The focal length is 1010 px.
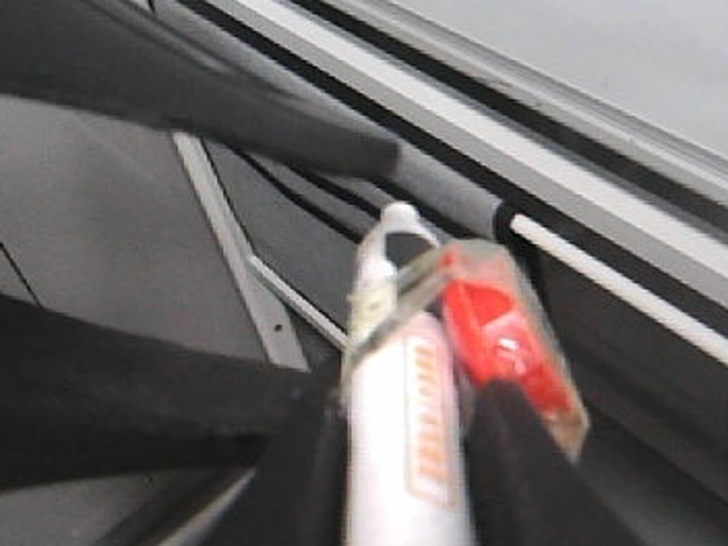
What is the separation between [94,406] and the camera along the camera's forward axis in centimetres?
14.4

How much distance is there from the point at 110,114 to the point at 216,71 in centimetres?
1.5

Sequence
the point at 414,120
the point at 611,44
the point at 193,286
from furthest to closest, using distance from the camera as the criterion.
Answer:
the point at 193,286
the point at 414,120
the point at 611,44

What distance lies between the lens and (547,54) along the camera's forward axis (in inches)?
16.30

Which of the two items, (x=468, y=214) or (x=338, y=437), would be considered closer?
(x=338, y=437)

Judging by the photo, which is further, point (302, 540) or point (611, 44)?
point (611, 44)

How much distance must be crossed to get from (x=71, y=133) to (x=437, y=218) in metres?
0.448

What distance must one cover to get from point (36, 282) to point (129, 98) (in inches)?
34.62

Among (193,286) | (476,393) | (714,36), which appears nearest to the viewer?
(476,393)

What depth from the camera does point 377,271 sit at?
0.137 m

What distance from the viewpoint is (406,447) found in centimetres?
10.1

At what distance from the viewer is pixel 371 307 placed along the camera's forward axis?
5.07 inches

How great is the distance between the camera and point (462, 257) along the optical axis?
5.26 inches

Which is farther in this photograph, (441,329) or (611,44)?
(611,44)

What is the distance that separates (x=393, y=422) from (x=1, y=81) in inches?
2.64

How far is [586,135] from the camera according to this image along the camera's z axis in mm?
417

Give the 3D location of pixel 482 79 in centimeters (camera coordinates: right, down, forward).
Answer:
(5.5, -8.9, 45.9)

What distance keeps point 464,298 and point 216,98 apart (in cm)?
4.3

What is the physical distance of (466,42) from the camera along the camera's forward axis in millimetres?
462

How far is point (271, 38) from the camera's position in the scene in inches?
24.88

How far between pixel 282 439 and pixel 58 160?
2.844 feet

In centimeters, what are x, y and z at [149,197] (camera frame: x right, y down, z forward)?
(-20.6, -7.3, 98.5)

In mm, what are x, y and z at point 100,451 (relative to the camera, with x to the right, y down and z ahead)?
(-37, 25, 146)
